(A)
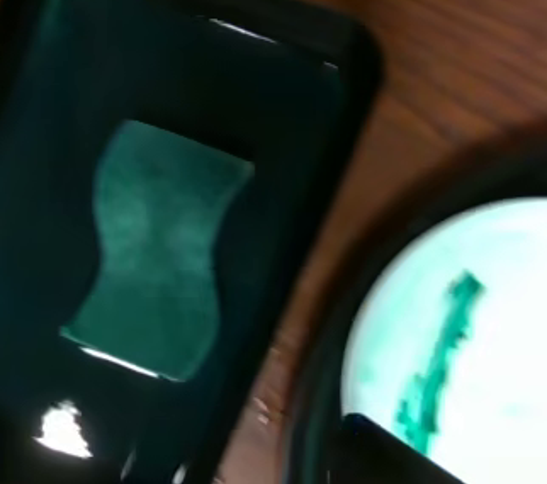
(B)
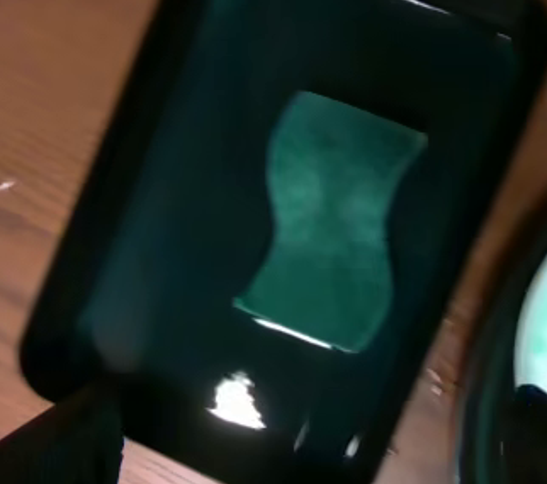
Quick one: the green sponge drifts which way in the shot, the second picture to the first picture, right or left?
Left.
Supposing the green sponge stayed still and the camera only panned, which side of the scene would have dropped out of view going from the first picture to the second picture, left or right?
Right.
